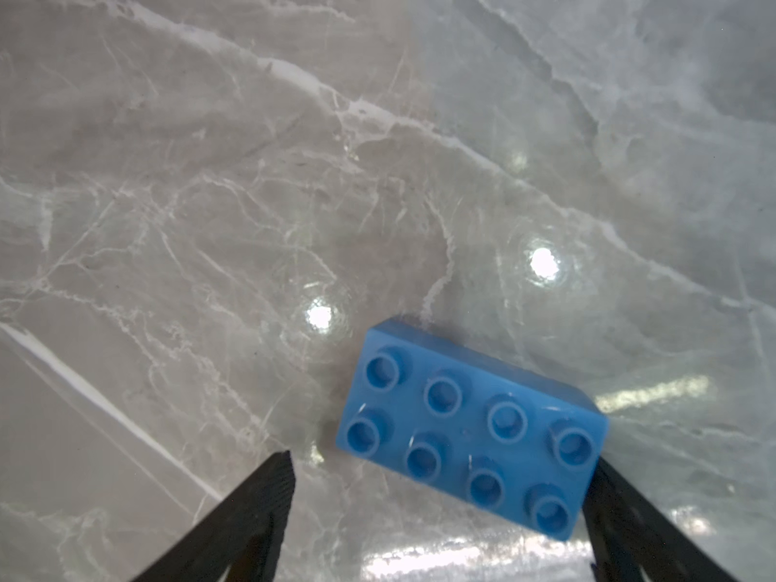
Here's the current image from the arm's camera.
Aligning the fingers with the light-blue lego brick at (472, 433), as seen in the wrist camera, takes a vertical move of 2 centimetres up.
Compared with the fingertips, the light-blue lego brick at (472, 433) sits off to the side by 1 centimetre right.
